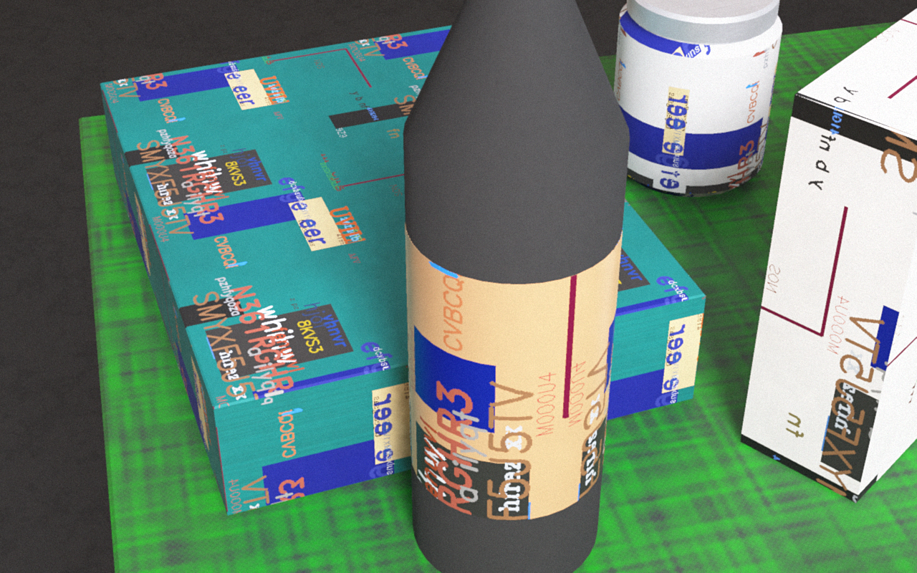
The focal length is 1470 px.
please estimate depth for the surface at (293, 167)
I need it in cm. ~71.2 cm.
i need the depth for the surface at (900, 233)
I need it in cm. ~53.6 cm.
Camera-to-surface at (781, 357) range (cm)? ~60.3 cm.
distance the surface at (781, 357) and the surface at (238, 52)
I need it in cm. ~221.8 cm.
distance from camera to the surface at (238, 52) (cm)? ~270.5 cm.
